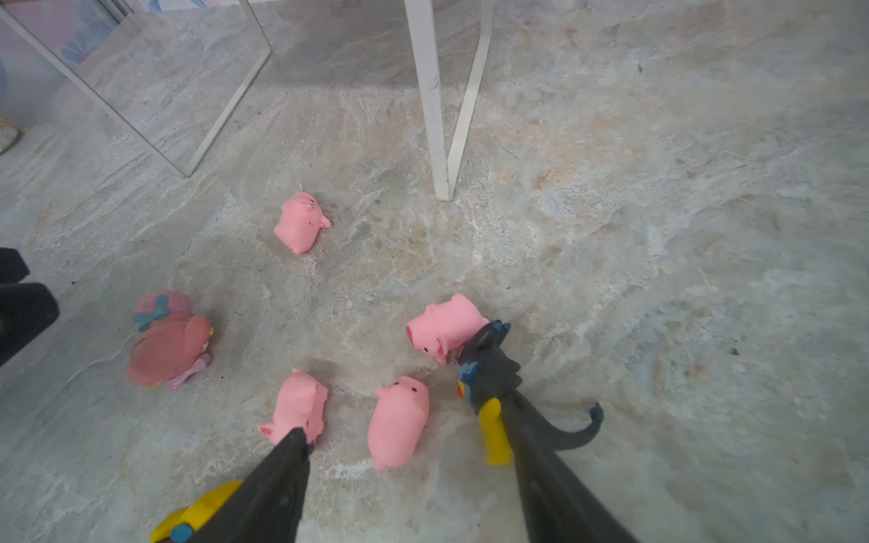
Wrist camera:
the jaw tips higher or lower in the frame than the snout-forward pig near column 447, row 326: Lower.
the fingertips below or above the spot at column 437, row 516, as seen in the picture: Above.
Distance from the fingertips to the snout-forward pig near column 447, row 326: 0.092 m.
